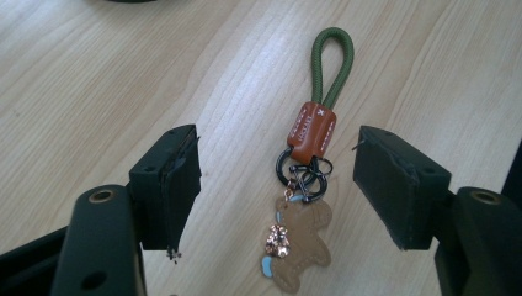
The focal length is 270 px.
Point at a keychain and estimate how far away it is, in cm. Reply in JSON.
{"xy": [296, 249], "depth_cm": 16.6}
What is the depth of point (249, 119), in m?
0.189
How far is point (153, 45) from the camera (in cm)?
20.0
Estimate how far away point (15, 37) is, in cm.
19.8
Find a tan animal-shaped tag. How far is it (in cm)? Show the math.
Position in the image: (303, 217)
Endpoints: (269, 237), (328, 252)
Apparent size = sqrt((328 - 269)^2 + (252 - 237)^2) = 61 px
Real size: about 3.8 cm
Distance from the camera = focal length * real size / apparent size = 270 * 3.8 / 61 = 16.8 cm
